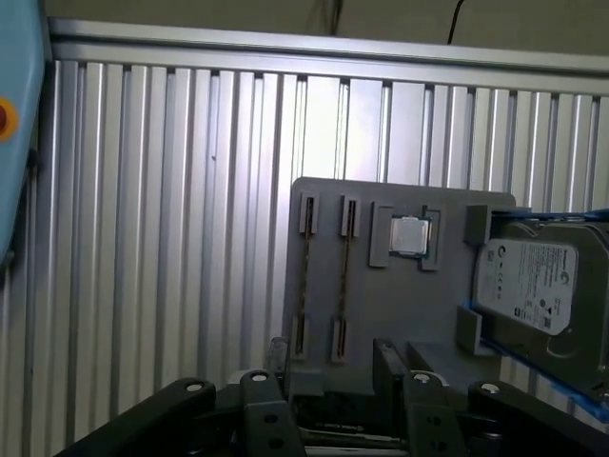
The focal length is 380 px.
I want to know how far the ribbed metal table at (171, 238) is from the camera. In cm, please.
Estimated at 34.4 centimetres.

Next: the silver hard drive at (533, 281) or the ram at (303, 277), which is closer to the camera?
The silver hard drive sits closer.

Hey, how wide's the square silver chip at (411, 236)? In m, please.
I'd estimate 0.033 metres.

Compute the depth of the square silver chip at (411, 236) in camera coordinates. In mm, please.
The camera is 335 millimetres from the square silver chip at (411, 236).

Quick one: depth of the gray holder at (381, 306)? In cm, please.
Estimated at 34.4 centimetres.

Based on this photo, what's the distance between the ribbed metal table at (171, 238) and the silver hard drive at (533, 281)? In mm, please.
Somewhere around 295 millimetres.

